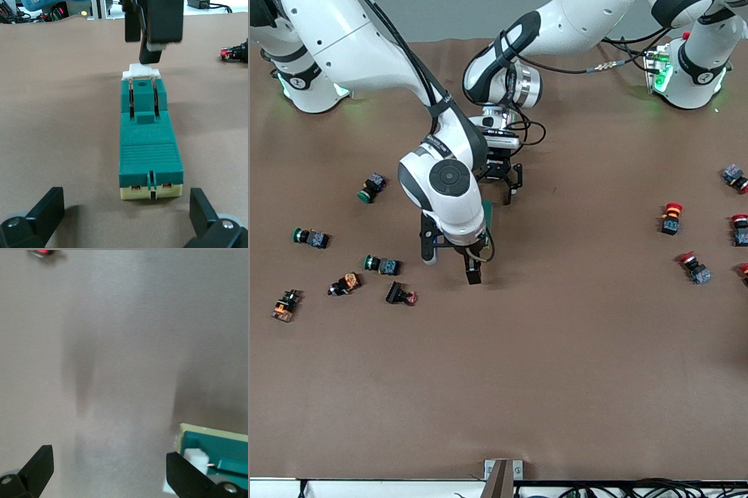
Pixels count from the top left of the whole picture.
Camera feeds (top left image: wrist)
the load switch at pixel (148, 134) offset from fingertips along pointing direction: 7 mm
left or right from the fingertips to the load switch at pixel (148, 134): Right
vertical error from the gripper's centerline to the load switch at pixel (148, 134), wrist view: 50 mm up
